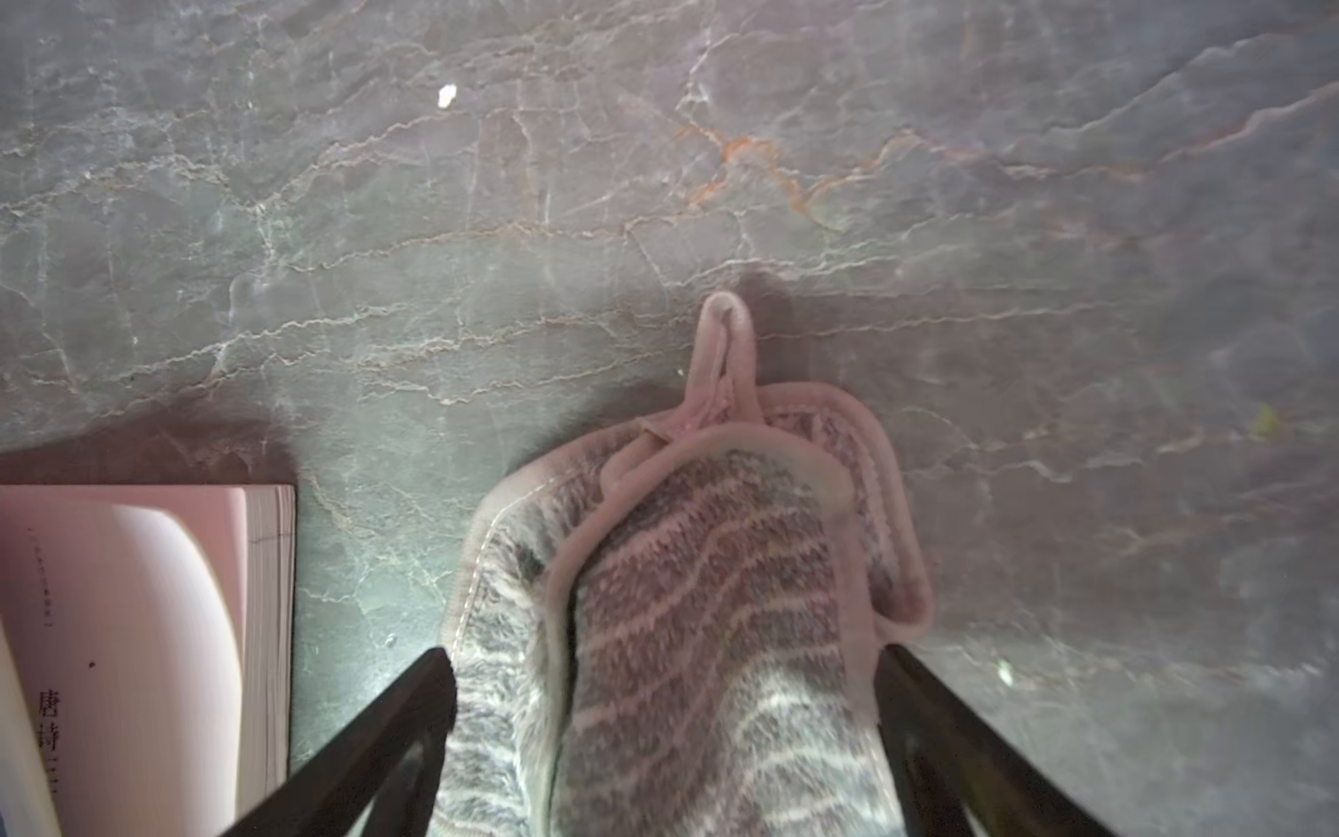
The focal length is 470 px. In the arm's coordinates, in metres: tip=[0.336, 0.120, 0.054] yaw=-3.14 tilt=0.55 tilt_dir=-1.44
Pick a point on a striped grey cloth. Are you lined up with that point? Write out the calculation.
Striped grey cloth: at (689, 579)
Going straight down, the gripper lands at: (668, 657)
Offset right in the picture: about 0.005 m
Offset up in the picture: about 0.015 m
Picture right, in the arm's axes = (cos(yaw), sin(yaw)) = (cos(-3.14), sin(-3.14)) = (-1.000, -0.002)
Picture up, in the arm's axes = (-sin(yaw), cos(yaw)) = (0.002, -1.000)
Move = offset right * picture right + offset up * picture up = 0.005 * (-1.000, -0.002) + 0.015 * (0.002, -1.000) = (-0.005, -0.015) m
Goal = tip + move = (0.336, 0.120) + (-0.005, -0.015) = (0.331, 0.105) m
Length of the move = sqrt((-0.005)^2 + (-0.015)^2) = 0.016 m
Lined up (within 0.02 m)? 0.016 < 0.02, so yes
